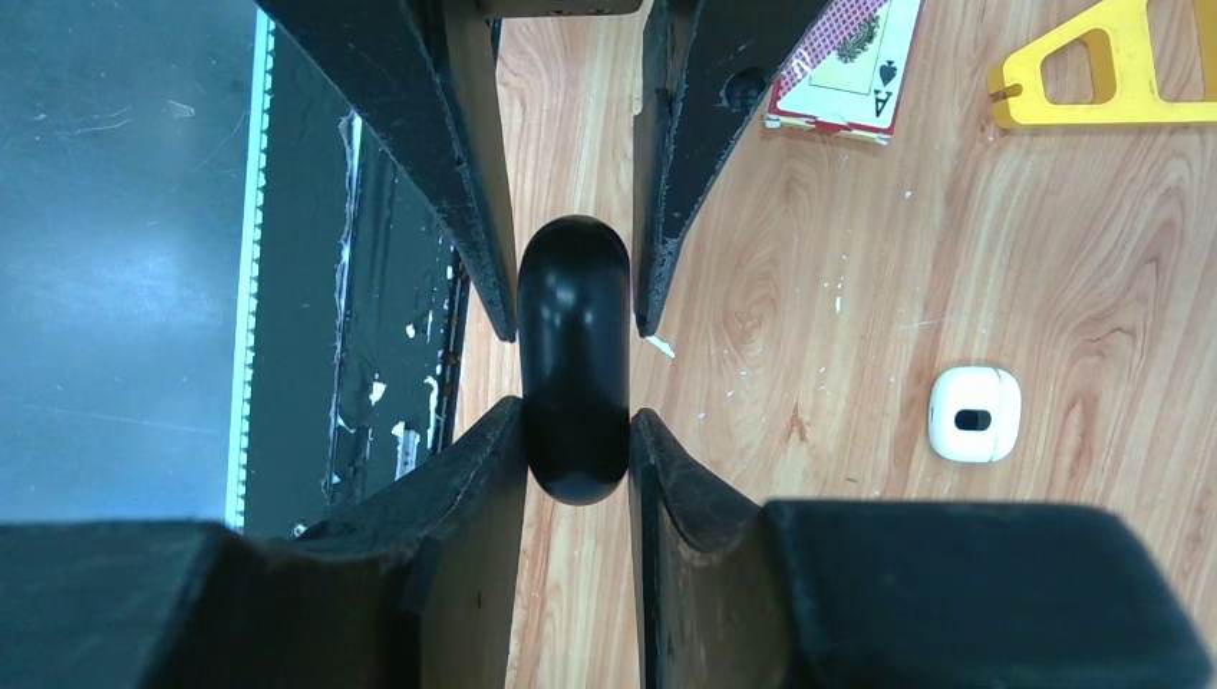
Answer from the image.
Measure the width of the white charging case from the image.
approximately 1.8 in
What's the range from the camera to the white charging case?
approximately 13.0 in
